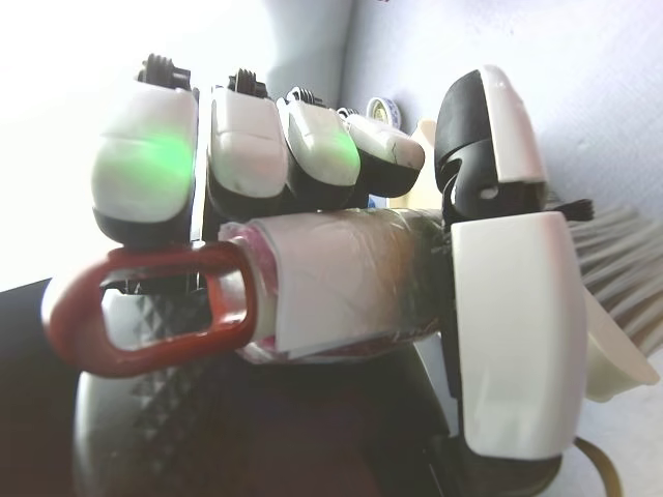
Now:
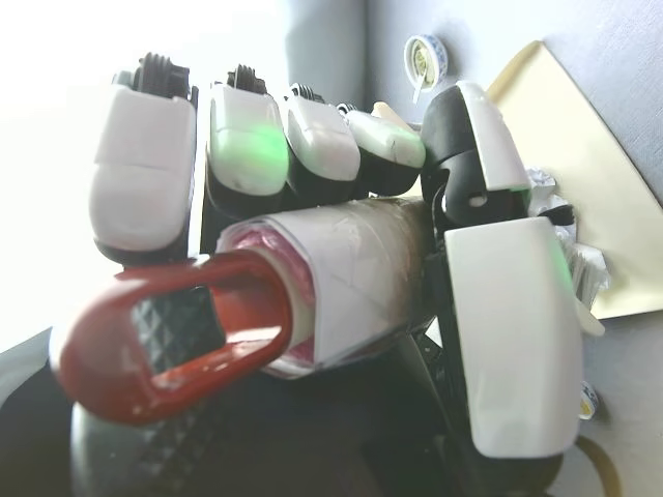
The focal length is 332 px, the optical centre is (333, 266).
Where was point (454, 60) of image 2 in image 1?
[406, 122]
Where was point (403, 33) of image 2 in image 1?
[369, 93]
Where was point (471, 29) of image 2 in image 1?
[421, 102]
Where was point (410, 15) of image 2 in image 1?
[377, 79]
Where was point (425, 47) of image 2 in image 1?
[383, 107]
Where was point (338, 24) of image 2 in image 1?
[318, 72]
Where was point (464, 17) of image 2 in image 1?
[416, 91]
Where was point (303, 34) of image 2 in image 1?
[286, 74]
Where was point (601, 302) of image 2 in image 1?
hidden
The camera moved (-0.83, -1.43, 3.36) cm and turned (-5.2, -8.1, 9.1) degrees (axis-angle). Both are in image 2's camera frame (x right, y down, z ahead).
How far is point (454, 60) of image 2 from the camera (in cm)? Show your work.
Same point in image 1: (406, 122)
Lens distortion: too large to triangulate
Depth ≈ 24.8 cm
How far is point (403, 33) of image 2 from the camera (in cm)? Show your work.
Same point in image 1: (369, 93)
Lens distortion: too large to triangulate
Depth ≈ 28.1 cm
